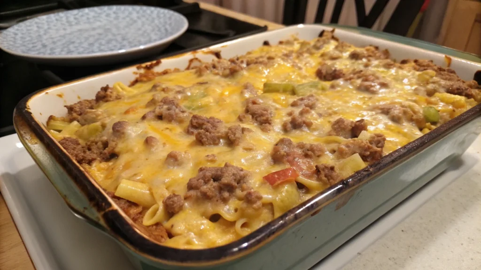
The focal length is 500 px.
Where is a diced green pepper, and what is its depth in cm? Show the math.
Pixel: (278, 88)
Edges: (263, 87), (294, 88)
Size in the image = √((294 − 263)² + (88 − 87)²) = 31 px
Actual size ≈ 3.4 cm
Depth = focal length × actual size ÷ size in the image = 500 × 3.4 ÷ 31 = 54.8 cm
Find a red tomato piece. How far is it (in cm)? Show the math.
Pixel: (281, 176)
Edges: (263, 179), (298, 173)
Size in the image = √((298 − 263)² + (179 − 173)²) = 36 px
Actual size ≈ 2.7 cm
Depth = focal length × actual size ÷ size in the image = 500 × 2.7 ÷ 36 = 37.5 cm
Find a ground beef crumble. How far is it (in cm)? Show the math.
Pixel: (221, 185)
Edges: (187, 183), (259, 193)
Size in the image = √((259 − 187)² + (193 − 183)²) = 73 px
Actual size ≈ 5.5 cm
Depth = focal length × actual size ÷ size in the image = 500 × 5.5 ÷ 73 = 37.7 cm
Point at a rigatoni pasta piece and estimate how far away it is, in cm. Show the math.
Pixel: (135, 192)
Edges: (118, 185), (156, 201)
Size in the image = √((156 − 118)² + (201 − 185)²) = 41 px
Actual size ≈ 3.2 cm
Depth = focal length × actual size ÷ size in the image = 500 × 3.2 ÷ 41 = 39.0 cm
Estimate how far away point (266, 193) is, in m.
0.375
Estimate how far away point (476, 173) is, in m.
0.523
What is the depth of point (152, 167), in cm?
40.5
